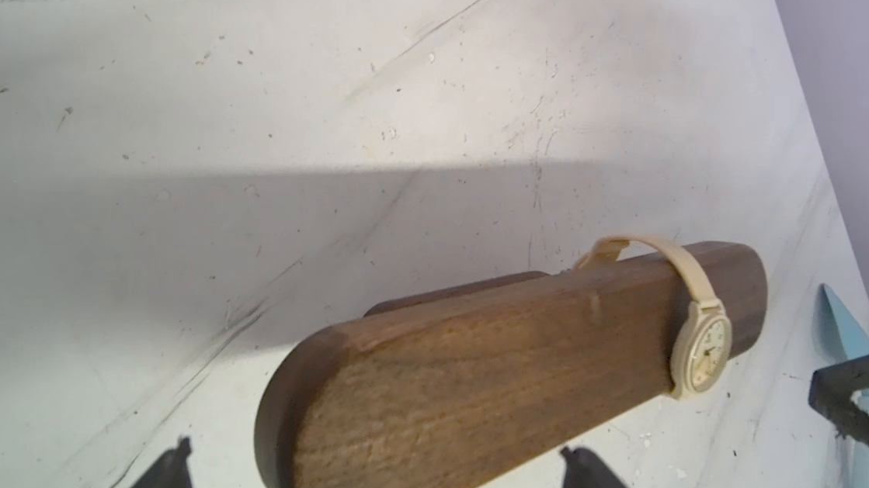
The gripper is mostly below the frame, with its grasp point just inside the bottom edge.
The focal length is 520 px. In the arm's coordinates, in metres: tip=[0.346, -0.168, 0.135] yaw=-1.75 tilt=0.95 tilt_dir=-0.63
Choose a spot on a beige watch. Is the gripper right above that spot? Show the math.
Beige watch: pixel (704, 339)
Going straight down, the gripper lands at: (314, 459)
Gap right in the image ≈ 0.160 m
Gap up in the image ≈ 0.030 m
Image right, in the arm's axes = (cos(yaw), sin(yaw)) = (cos(-1.75), sin(-1.75)) = (-0.178, -0.984)
Image up, in the arm's axes = (-sin(yaw), cos(yaw)) = (0.984, -0.178)
Move = gap right × image right + gap up × image up = 0.160 × (-0.178, -0.984) + 0.030 × (0.984, -0.178) = (0.001, -0.163) m
Target = tip + move = (0.346, -0.168) + (0.001, -0.163) = (0.347, -0.331) m
Distance to move = √(0.001² + (-0.163)²) = 0.163 m
Lined up (within 0.02 m)? 0.163 ≥ 0.02, so no
